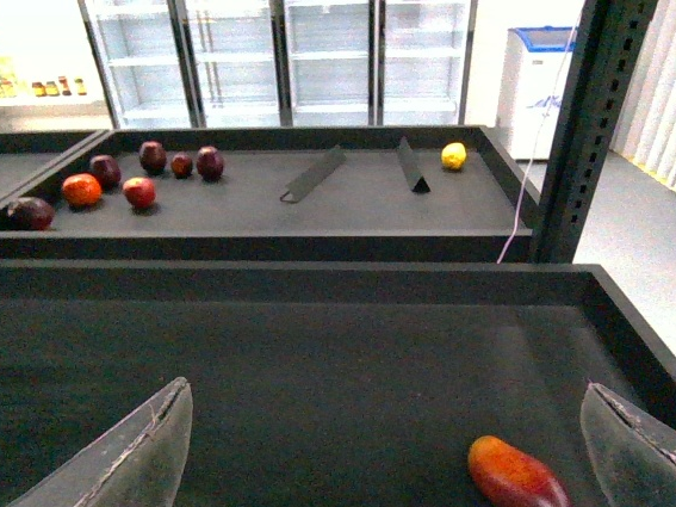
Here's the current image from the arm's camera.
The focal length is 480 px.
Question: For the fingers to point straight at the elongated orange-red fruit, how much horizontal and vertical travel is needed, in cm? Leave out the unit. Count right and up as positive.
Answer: (+16.7, -34.0)

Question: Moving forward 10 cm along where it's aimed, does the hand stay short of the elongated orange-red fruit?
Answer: Yes

